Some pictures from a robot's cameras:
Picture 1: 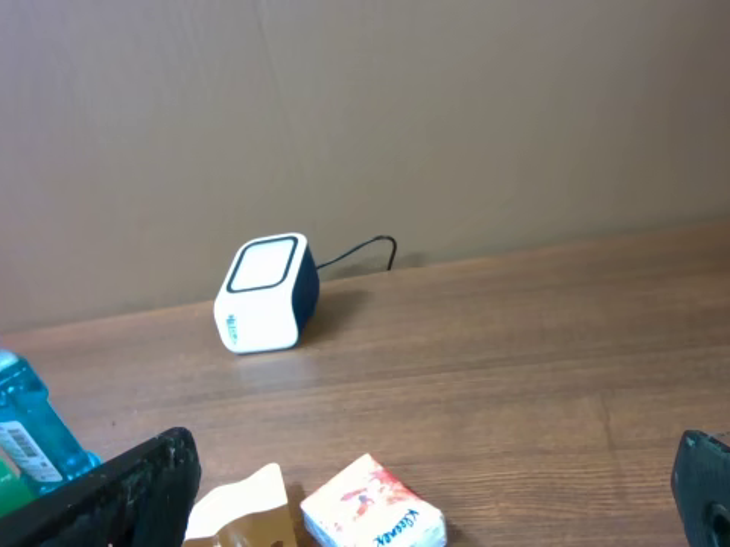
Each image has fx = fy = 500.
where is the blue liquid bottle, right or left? left
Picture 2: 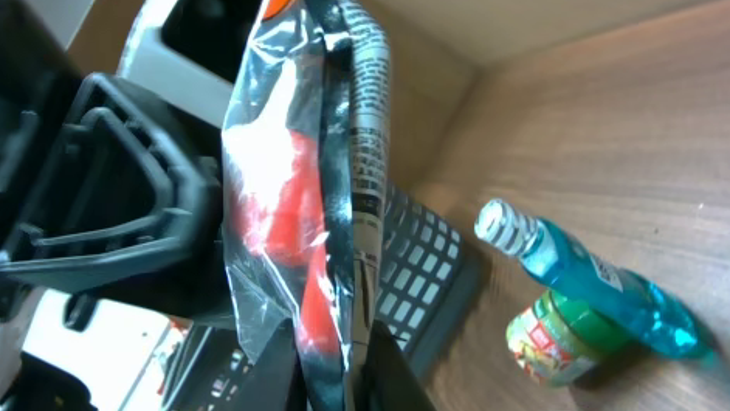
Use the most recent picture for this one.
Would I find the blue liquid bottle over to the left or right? right
